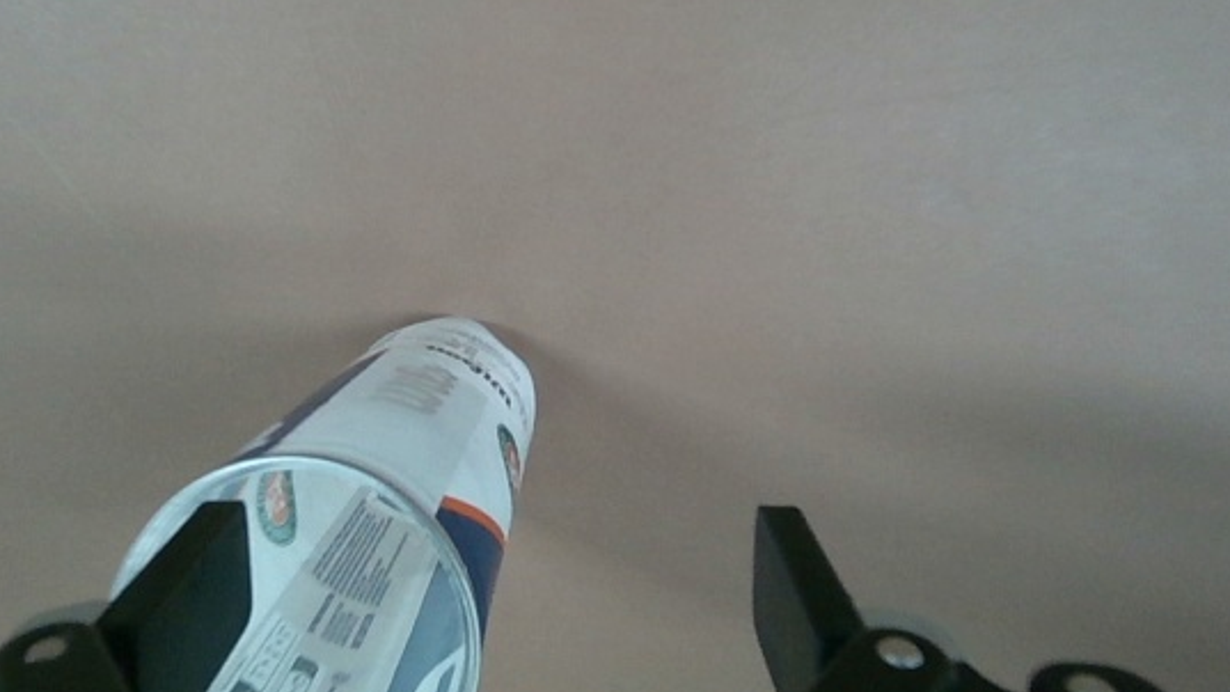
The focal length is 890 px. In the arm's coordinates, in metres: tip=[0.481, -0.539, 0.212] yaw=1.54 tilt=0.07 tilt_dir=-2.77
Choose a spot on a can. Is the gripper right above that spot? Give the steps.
Can: pixel (379, 493)
Going straight down, the gripper lands at: (548, 357)
Offset right in the picture ≈ -0.027 m
Offset up in the picture ≈ 0.005 m (measured in the arm's xy plane; from this camera angle, the point appears below the landing spot)
Picture right, in the arm's axes = (cos(yaw), sin(yaw)) = (cos(1.54), sin(1.54)) = (0.031, 1.000)
Picture up, in the arm's axes = (-sin(yaw), cos(yaw)) = (-1.000, 0.031)
Move = offset right * picture right + offset up * picture up = -0.027 * (0.031, 1.000) + 0.005 * (-1.000, 0.031) = (-0.006, -0.027) m
Goal = tip + move = (0.481, -0.539) + (-0.006, -0.027) = (0.475, -0.566) m
Length of the move = sqrt((-0.006)^2 + (-0.027)^2) = 0.028 m
Lined up (within 0.02 m)? 0.028 >= 0.02, so no
